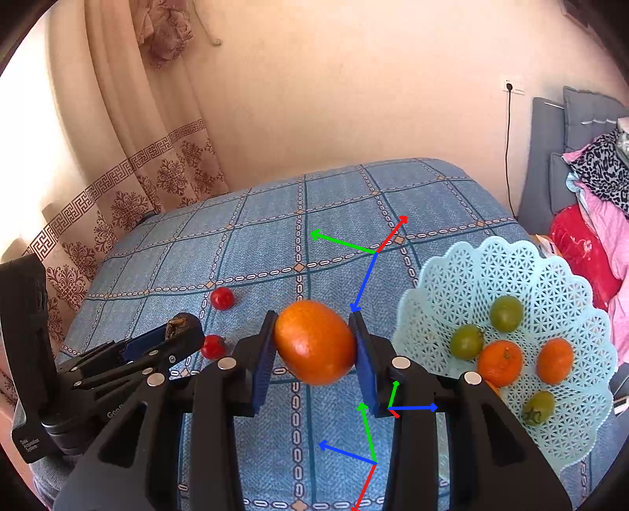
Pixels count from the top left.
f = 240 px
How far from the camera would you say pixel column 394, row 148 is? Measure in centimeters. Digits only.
99.0
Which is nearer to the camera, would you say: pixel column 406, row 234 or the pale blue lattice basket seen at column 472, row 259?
pale blue lattice basket seen at column 472, row 259
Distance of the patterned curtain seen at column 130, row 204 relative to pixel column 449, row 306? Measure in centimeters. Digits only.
77.8
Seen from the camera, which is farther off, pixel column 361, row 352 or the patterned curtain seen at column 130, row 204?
patterned curtain seen at column 130, row 204
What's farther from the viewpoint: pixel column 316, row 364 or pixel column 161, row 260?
pixel column 161, row 260
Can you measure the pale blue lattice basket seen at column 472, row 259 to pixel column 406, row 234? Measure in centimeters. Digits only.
10.6
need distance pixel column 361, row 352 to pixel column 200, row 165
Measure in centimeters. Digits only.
114.8
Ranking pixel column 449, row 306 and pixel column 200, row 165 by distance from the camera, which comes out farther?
pixel column 200, row 165
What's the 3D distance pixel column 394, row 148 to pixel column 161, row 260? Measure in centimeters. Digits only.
103.1
